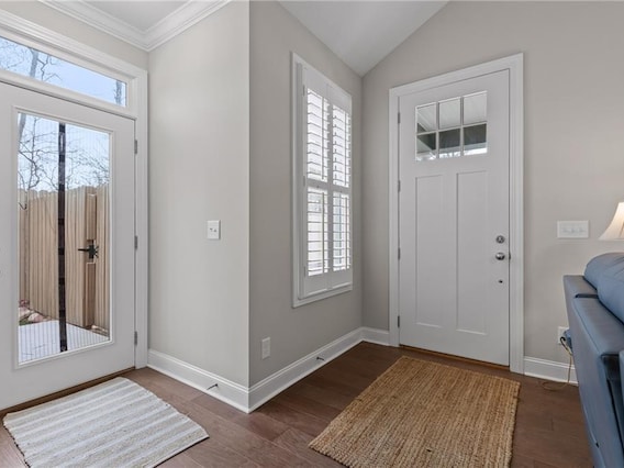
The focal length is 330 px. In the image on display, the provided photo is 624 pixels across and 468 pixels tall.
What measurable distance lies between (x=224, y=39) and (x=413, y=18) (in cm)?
176

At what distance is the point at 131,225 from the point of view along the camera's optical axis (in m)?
2.64

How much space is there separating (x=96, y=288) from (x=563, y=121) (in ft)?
12.1

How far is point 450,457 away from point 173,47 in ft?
10.6

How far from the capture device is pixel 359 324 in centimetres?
339

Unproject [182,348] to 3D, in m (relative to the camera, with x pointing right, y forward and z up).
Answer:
(-0.98, 2.50, -0.87)

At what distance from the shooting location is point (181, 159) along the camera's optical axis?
2.51 meters

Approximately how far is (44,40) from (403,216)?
303cm

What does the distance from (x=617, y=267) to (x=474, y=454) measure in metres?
1.17

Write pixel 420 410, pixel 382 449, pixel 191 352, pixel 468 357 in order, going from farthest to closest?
1. pixel 468 357
2. pixel 191 352
3. pixel 420 410
4. pixel 382 449

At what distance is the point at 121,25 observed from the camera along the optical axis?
8.24 ft

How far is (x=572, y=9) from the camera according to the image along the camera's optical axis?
2.46 meters

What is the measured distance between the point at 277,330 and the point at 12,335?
1646mm

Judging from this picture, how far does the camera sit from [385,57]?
3.26m

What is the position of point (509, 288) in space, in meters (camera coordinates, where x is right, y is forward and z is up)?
(1.58, 2.68, -0.44)

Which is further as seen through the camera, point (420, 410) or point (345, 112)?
point (345, 112)

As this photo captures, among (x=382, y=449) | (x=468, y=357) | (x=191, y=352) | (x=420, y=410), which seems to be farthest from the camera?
(x=468, y=357)

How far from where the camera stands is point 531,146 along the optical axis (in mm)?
2594

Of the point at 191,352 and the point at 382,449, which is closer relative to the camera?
the point at 382,449

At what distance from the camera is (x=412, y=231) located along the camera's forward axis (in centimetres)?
312

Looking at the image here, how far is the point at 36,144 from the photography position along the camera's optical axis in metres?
2.16

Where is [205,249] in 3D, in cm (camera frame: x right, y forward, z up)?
(-75, 234, -11)

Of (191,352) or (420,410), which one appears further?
(191,352)
